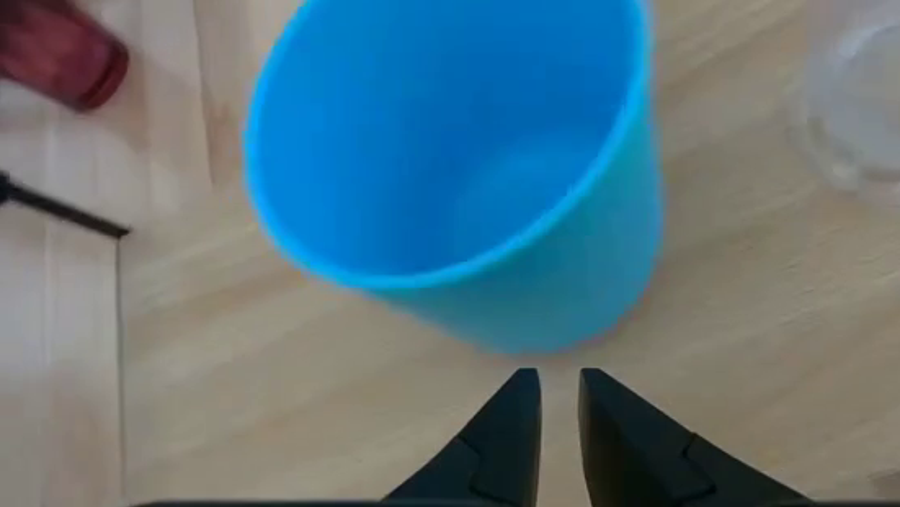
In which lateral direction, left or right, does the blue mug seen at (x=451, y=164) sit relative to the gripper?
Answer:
Left.
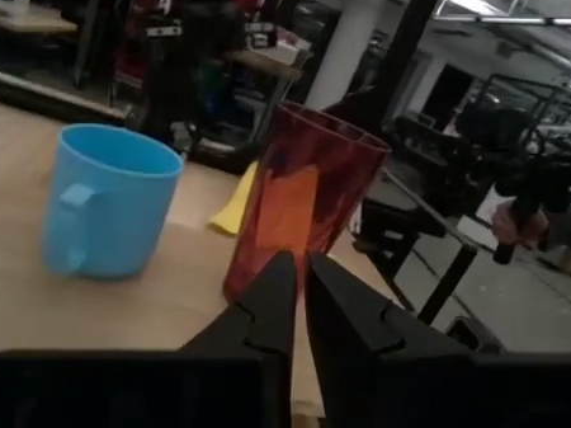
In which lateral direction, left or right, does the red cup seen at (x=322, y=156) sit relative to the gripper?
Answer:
Right.
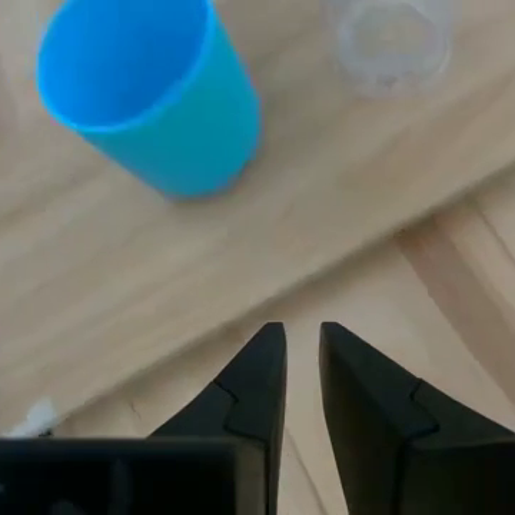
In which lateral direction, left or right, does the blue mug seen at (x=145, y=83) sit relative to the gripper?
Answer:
Left.
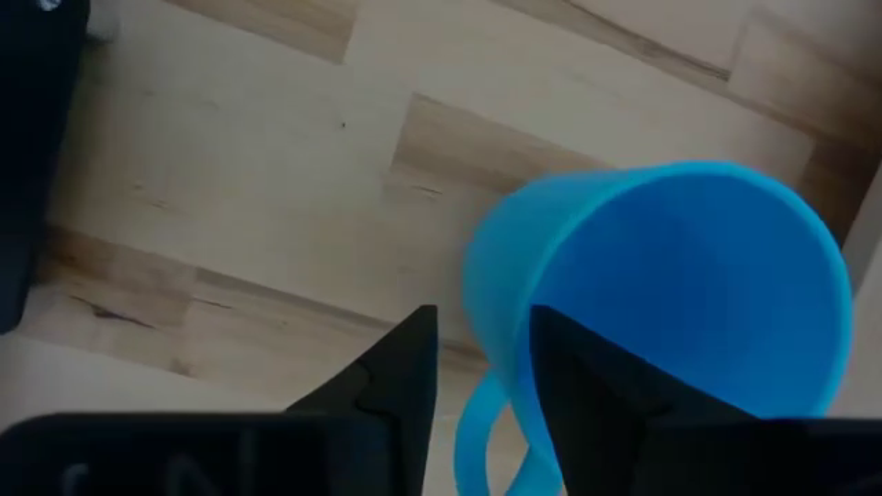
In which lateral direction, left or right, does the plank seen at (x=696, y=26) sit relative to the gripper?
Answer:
Right.
